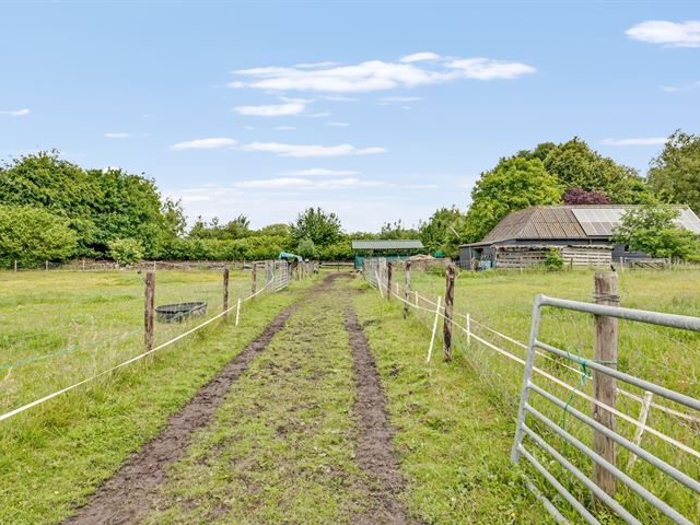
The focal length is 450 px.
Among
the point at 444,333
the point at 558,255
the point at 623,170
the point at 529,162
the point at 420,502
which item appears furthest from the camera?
the point at 623,170

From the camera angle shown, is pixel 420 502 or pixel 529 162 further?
pixel 529 162

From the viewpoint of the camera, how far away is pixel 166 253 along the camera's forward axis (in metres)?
57.0

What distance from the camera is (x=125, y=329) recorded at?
33.9 feet

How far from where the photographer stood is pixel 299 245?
54394 mm

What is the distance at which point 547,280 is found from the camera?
22.7 metres

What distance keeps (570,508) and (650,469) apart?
741mm

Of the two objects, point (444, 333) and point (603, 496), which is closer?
point (603, 496)

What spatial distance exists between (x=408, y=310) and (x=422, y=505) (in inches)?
351

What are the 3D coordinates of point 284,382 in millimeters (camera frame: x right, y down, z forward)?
(-956, 1765, 6697)

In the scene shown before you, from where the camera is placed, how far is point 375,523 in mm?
3233

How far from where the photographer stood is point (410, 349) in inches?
329

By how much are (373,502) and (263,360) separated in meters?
4.87

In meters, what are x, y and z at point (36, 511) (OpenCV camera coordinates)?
(-2.33, 1.86, 3.42)

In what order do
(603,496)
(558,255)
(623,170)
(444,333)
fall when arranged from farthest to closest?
(623,170) → (558,255) → (444,333) → (603,496)

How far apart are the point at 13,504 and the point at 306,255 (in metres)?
50.0

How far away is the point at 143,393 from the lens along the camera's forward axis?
6.02m

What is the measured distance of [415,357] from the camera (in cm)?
784

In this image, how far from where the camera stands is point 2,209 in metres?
45.6

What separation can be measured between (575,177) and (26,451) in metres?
60.5

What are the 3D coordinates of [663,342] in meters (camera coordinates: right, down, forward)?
(5.21, 1.34, 7.45)

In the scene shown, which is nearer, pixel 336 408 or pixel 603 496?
pixel 603 496

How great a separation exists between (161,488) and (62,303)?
15328mm
